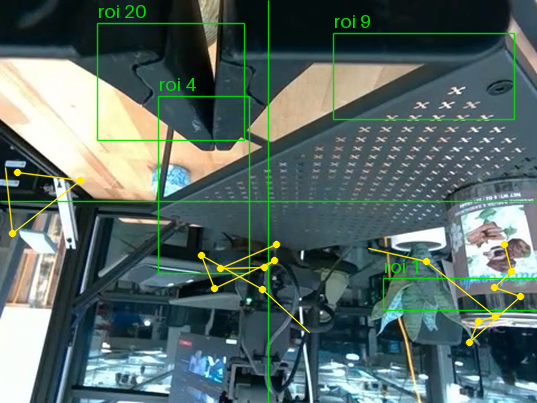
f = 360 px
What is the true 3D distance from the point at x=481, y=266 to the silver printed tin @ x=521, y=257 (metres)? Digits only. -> 0.02
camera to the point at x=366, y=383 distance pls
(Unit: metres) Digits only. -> 2.88
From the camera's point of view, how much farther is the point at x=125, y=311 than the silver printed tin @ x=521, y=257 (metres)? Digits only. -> 3.05
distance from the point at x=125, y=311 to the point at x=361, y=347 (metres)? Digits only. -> 2.10
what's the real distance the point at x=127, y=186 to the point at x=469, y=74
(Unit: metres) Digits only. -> 0.63
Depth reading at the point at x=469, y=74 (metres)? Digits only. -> 0.15
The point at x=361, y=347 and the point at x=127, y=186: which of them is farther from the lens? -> point at x=361, y=347
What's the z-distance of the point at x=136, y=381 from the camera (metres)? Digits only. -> 3.11
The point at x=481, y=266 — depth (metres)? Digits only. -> 0.24
